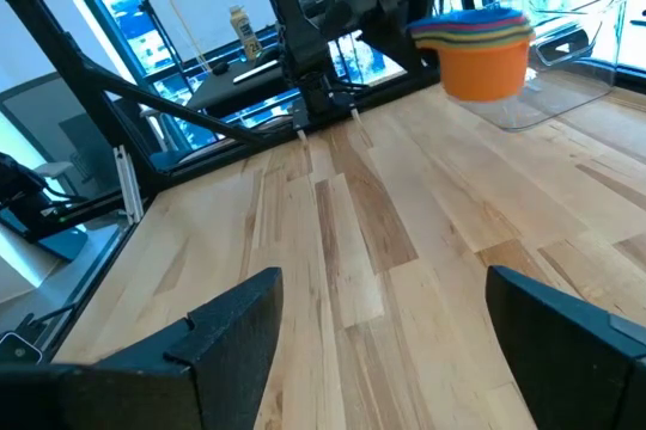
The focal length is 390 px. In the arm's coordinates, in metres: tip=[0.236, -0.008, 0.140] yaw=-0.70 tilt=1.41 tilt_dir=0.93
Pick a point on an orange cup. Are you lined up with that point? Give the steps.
Orange cup: pixel (481, 72)
Spot straight below the gripper: below the image
Gap right in the image ≈ 0.101 m
Gap up in the image ≈ 0.281 m
Image right, in the arm's axes = (cos(yaw), sin(yaw)) = (cos(-0.70), sin(-0.70)) = (0.765, -0.644)
Image up, in the arm's axes = (-sin(yaw), cos(yaw)) = (0.644, 0.765)
Move = gap right * image right + gap up * image up = 0.101 * (0.765, -0.644) + 0.281 * (0.644, 0.765) = (0.258, 0.150) m
New position = tip + move = (0.236, -0.008) + (0.258, 0.150) = (0.494, 0.142) m
Length of the move = sqrt(0.258^2 + 0.150^2) = 0.298 m
Lined up (within 0.02 m)? 0.298 >= 0.02, so no
